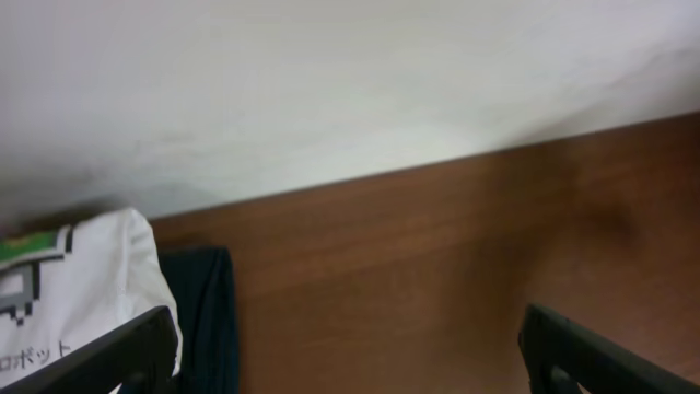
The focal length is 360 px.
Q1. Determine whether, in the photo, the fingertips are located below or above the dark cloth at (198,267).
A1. The fingertips appear below the dark cloth at (198,267) in the photo.

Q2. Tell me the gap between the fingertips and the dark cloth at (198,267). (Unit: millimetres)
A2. The distance from the fingertips to the dark cloth at (198,267) is 409 mm.

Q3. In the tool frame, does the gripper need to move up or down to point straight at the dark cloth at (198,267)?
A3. In the gripper's frame, the vertical direction toward the dark cloth at (198,267) is down.

